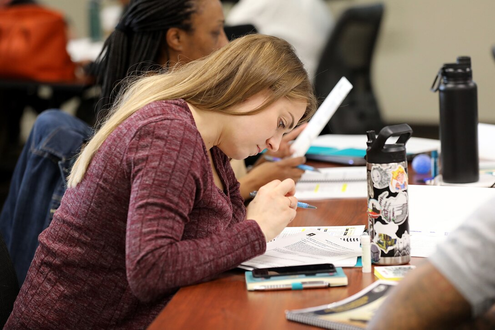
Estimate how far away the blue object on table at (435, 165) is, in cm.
372.0
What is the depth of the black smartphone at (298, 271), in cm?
294.5
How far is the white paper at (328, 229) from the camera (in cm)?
327.9
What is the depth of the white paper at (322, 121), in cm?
375.8
